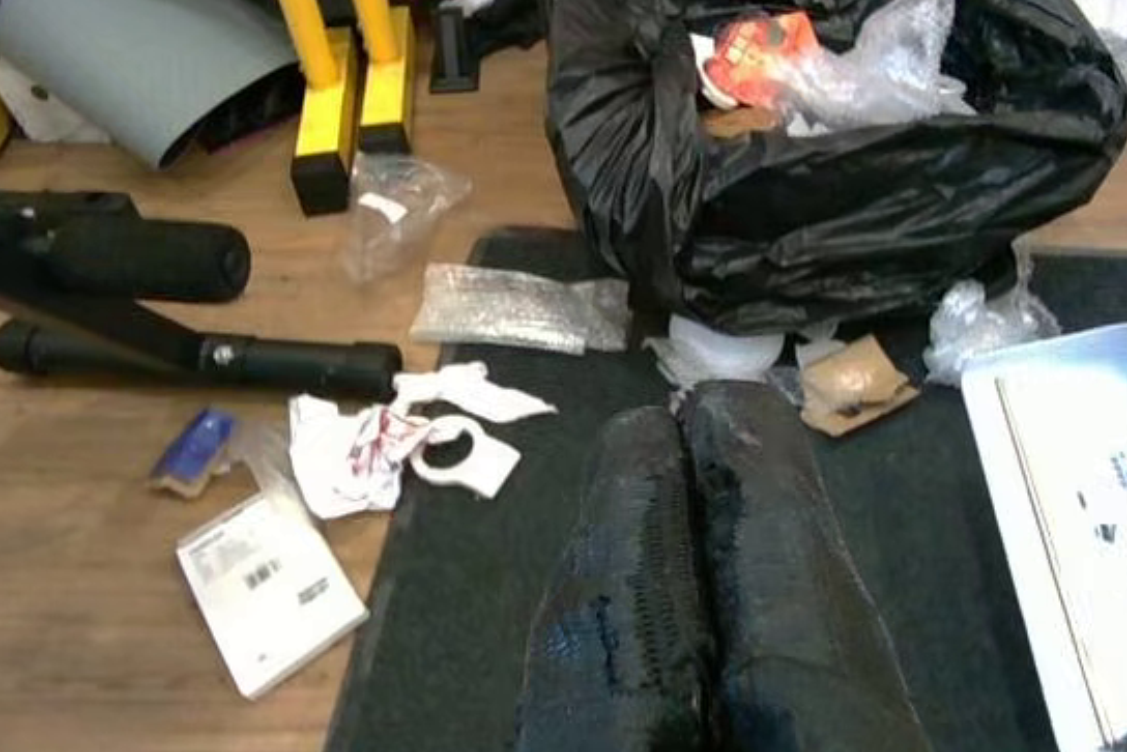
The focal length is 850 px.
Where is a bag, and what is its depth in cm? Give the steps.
Location: (761, 230)
Edges: (549, 102), (1106, 53)
Span in pixels = sqrt((1106 - 549)^2 + (102 - 53)^2) = 559 px
Real span: about 50.0 cm
Distance = focal length * real span / span in pixels = 850 * 50.0 / 559 = 76.0 cm
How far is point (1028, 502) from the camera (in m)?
0.58
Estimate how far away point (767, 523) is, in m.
0.07
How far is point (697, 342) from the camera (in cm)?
75.8
